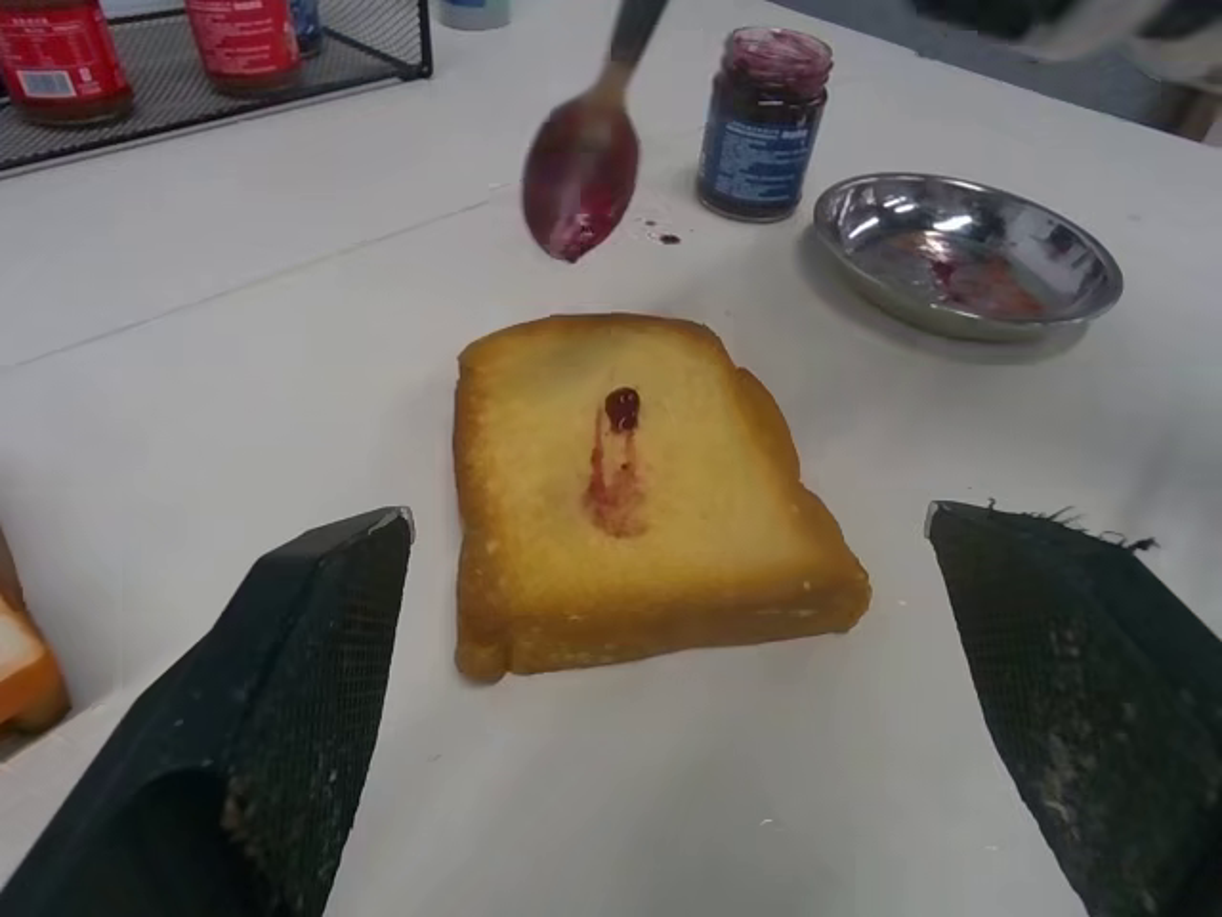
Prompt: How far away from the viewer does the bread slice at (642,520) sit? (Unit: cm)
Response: Approx. 22.2 cm.

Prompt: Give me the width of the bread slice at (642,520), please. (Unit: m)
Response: Approx. 0.106 m.

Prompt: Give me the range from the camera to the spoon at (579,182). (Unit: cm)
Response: Approx. 19.5 cm.

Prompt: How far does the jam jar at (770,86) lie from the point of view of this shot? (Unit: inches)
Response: Approx. 14.0 in.

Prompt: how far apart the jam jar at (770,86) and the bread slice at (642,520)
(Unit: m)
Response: Approx. 0.245 m.

